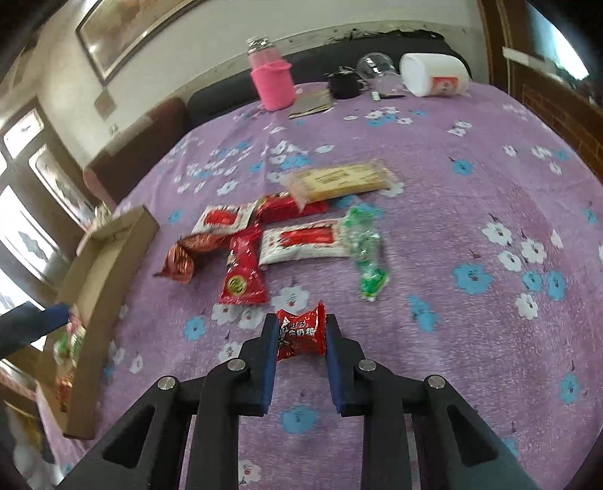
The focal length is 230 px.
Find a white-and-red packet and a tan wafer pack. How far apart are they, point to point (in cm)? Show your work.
White-and-red packet: pixel (303, 243), depth: about 16.2 cm
Tan wafer pack: pixel (339, 181), depth: about 17.8 cm
Difference in the image plane: about 6.0 cm
Depth difference = 17.8 - 16.2 = 1.6 cm
Straight-line distance = sqrt(difference in the image plane^2 + depth difference^2) = sqrt(6.0^2 + 1.6^2) = 6.2 cm
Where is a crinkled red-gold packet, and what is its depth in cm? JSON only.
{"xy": [183, 256], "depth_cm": 16.8}
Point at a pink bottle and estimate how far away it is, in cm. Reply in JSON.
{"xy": [271, 77], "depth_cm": 35.9}
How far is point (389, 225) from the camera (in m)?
0.157
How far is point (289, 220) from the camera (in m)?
0.191
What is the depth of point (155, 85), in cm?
123.3
